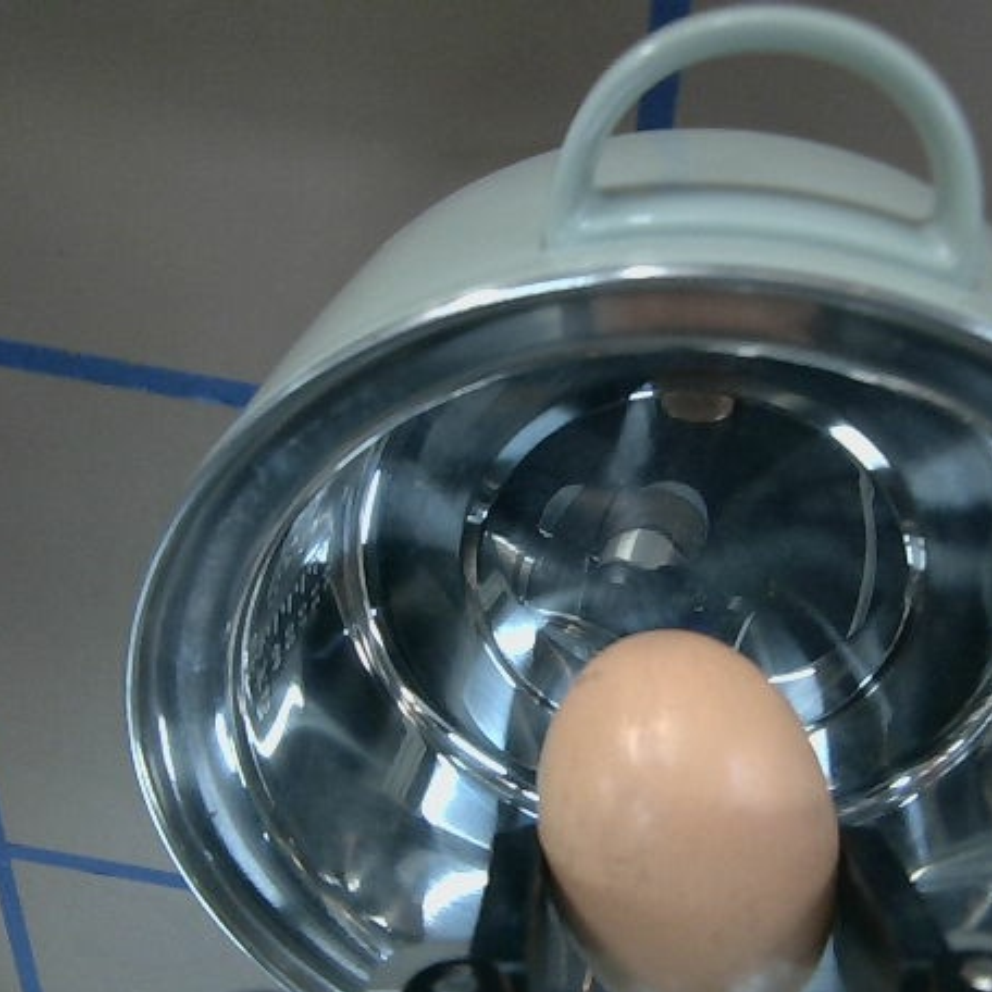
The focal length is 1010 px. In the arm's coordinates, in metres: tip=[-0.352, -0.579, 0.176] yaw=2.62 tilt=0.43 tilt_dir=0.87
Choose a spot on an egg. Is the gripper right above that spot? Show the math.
Egg: pixel (686, 810)
Where the gripper would land: (686, 886)
Gap right in the image ≈ 0.000 m
Gap up in the image ≈ 0.029 m
Image right, in the arm's axes = (cos(yaw), sin(yaw)) = (cos(2.62), sin(2.62)) = (-0.867, 0.498)
Image up, in the arm's axes = (-sin(yaw), cos(yaw)) = (-0.498, -0.867)
Move = gap right * image right + gap up * image up = 0.000 * (-0.867, 0.498) + 0.029 * (-0.498, -0.867) = (-0.014, -0.025) m
New position = tip + move = (-0.352, -0.579) + (-0.014, -0.025) = (-0.366, -0.604) m
Length of the move = sqrt((-0.014)^2 + (-0.025)^2) = 0.029 m
Lined up (within 0.02 m)? 0.029 >= 0.02, so no
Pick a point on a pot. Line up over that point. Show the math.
Pot: pixel (947, 571)
Where the gripper would land: (686, 886)
Gap right in the image ≈ 0.072 m
Gap up in the image ≈ -0.022 m (measured in the arm's xy plane; from this camera angle, the point appears above the landing spot)
Image right, in the arm's axes = (cos(yaw), sin(yaw)) = (cos(2.62), sin(2.62)) = (-0.867, 0.498)
Image up, in the arm's axes = (-sin(yaw), cos(yaw)) = (-0.498, -0.867)
Move = gap right * image right + gap up * image up = 0.072 * (-0.867, 0.498) + (-0.022) * (-0.498, -0.867) = (-0.051, 0.055) m
New position = tip + move = (-0.352, -0.579) + (-0.051, 0.055) = (-0.403, -0.524) m
Length of the move = sqrt((-0.051)^2 + 0.055^2) = 0.075 m
Lined up already (within 0.02 m)? 0.075 >= 0.02, so no
